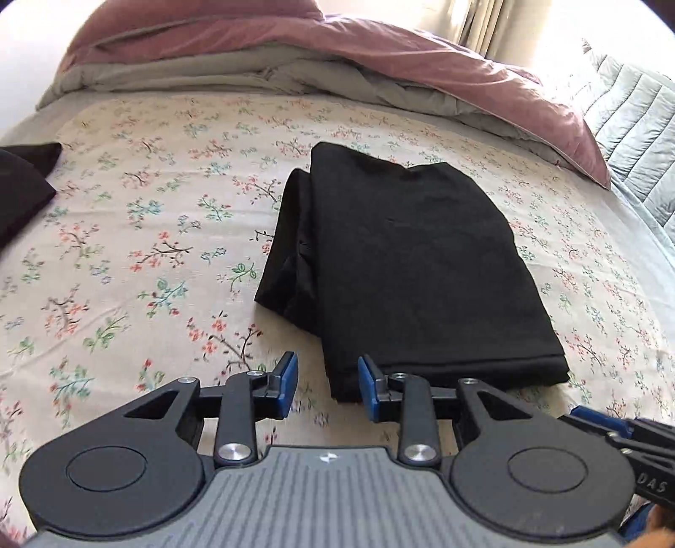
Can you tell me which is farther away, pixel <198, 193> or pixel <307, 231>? Pixel <198, 193>
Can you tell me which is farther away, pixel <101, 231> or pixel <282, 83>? Pixel <282, 83>
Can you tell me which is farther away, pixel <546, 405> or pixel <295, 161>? Pixel <295, 161>
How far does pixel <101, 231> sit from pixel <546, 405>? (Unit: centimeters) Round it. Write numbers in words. Forty-six centimetres
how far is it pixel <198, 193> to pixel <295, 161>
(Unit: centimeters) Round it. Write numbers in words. Fourteen centimetres
